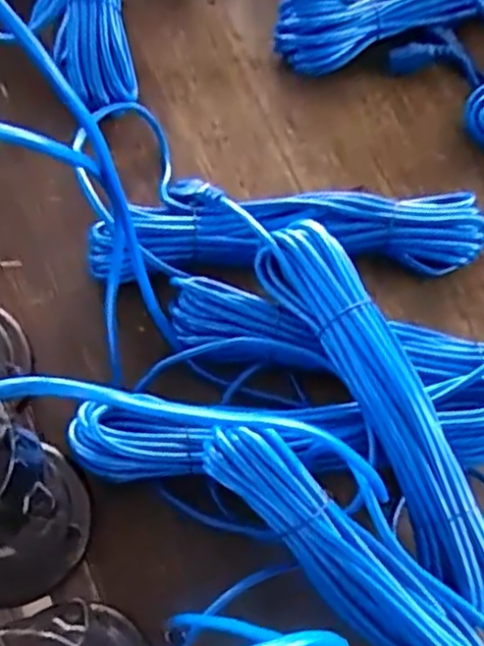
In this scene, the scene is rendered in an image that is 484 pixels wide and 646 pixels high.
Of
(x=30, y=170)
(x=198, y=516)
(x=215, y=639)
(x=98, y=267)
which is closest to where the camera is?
(x=215, y=639)

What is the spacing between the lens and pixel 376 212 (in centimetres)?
64.7

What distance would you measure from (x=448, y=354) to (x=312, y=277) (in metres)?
0.132

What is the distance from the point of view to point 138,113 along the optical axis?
68.3 cm

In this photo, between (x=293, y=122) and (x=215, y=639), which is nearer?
(x=215, y=639)

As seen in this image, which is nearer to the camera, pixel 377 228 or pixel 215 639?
pixel 215 639

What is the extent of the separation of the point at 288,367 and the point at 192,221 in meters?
0.151

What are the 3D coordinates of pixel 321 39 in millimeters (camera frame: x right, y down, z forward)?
(76, -268, 728)

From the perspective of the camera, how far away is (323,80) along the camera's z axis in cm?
74.4

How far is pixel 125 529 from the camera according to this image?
570 millimetres

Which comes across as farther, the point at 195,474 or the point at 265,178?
the point at 265,178

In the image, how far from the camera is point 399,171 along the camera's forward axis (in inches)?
28.90

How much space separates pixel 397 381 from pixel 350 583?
160 mm

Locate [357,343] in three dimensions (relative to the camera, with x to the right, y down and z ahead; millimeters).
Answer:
(90, 17, 552)

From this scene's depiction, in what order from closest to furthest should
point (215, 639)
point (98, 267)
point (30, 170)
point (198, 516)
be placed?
point (215, 639)
point (198, 516)
point (98, 267)
point (30, 170)

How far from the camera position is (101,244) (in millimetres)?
609

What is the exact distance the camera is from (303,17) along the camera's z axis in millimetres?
729

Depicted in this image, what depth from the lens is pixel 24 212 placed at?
2.243ft

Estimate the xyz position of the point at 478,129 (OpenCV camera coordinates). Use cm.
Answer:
(23.0, -18.4, 72.5)

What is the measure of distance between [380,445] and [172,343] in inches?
7.46

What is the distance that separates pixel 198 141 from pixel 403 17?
24.9 cm

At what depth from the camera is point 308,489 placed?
0.495 metres

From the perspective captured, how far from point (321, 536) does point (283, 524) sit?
0.094ft
